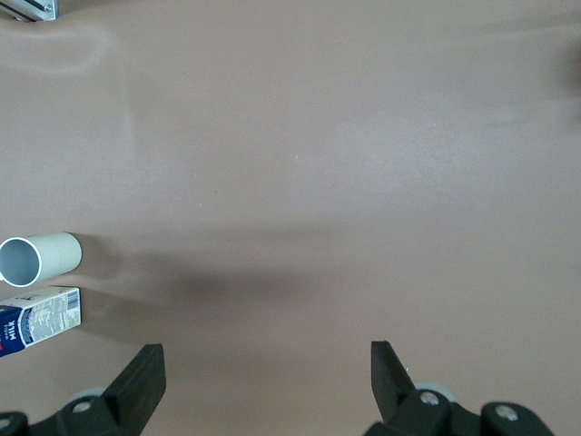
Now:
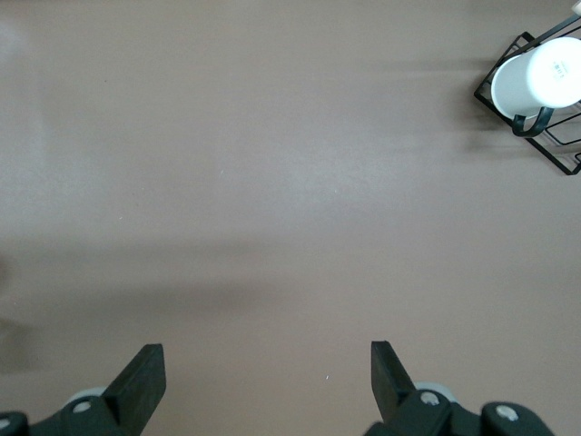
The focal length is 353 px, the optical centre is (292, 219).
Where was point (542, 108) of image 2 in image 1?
out of view
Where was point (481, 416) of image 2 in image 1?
on the gripper
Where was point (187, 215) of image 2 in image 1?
[263, 201]
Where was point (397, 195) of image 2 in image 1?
[488, 175]
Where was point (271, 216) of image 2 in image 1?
[348, 201]
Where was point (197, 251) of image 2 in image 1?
[273, 236]
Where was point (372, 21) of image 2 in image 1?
out of view
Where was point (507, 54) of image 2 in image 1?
out of view
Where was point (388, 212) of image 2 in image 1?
[477, 194]
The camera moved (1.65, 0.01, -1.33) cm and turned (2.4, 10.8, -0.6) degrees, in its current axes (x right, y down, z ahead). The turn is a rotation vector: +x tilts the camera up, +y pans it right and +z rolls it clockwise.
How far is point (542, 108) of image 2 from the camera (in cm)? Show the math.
Match in image 1: out of view, so can't triangulate
Estimated depth ≈ 44.8 cm
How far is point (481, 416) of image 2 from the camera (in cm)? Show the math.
Match in image 1: it moves with the camera, so can't triangulate
Estimated depth ≈ 10.1 cm
